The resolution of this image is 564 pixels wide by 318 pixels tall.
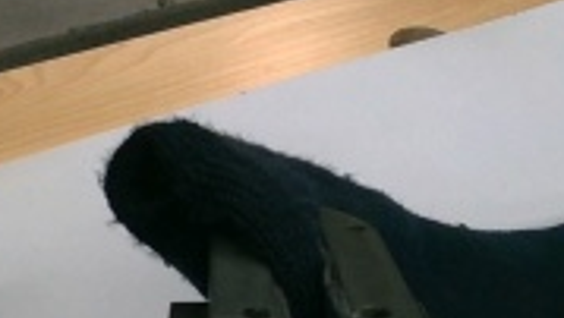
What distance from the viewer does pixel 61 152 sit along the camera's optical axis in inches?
13.30

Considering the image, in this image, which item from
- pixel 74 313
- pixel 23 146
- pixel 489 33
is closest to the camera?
pixel 74 313

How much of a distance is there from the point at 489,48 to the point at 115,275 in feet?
0.91

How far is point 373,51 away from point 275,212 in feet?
1.24

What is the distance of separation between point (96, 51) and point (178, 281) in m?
0.20

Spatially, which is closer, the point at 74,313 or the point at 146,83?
the point at 74,313

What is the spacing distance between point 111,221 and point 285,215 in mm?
228

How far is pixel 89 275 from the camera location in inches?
11.31

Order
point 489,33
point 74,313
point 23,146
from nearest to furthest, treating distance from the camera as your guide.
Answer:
1. point 74,313
2. point 23,146
3. point 489,33

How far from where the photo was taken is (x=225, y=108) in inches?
14.81

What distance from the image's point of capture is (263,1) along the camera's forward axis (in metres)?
1.60

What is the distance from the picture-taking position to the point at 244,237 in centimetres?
9.6

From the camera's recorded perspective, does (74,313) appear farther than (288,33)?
No

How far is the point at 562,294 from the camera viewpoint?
0.893ft

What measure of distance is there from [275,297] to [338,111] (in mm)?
302

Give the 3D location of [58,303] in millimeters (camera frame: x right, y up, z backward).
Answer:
(-94, -61, -275)

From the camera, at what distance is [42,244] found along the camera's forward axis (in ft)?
0.97

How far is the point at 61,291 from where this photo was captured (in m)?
0.28

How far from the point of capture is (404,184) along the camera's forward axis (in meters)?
0.35

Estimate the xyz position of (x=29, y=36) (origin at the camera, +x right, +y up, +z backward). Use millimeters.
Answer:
(-531, 257, -1421)

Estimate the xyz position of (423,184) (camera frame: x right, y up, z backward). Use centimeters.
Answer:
(7.0, -1.3, -35.0)
